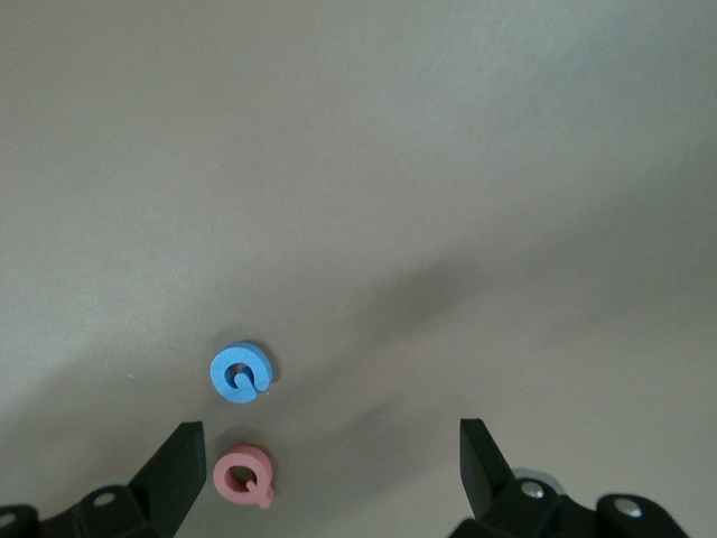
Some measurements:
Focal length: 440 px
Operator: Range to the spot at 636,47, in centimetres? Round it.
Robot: about 19 centimetres
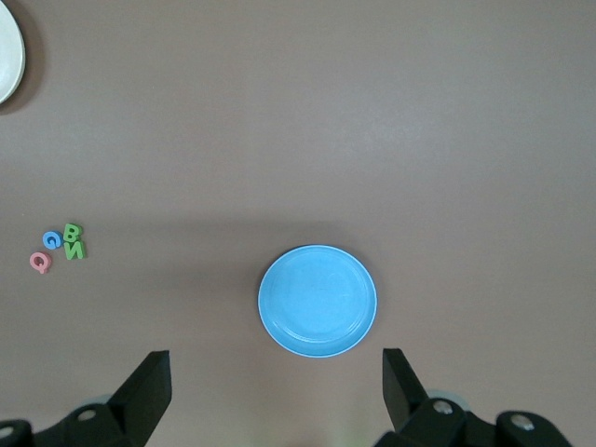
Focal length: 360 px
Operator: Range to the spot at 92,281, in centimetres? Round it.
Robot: about 64 centimetres
